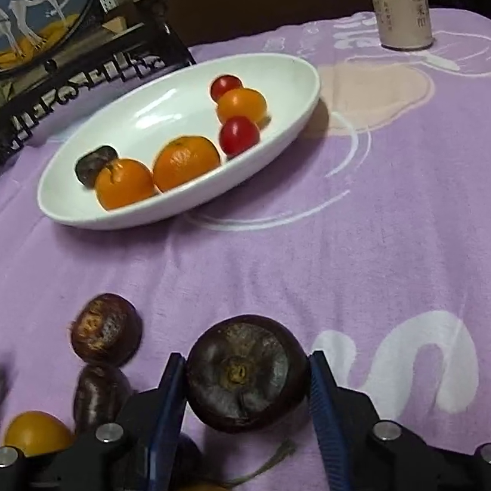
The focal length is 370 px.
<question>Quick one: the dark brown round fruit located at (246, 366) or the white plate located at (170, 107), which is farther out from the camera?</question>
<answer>The white plate is further away.</answer>
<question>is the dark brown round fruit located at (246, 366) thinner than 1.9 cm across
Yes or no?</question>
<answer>No.</answer>
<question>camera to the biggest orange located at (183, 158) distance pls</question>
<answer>Around 21.6 cm.</answer>
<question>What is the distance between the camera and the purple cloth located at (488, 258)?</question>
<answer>I'd estimate 14.4 cm.</answer>
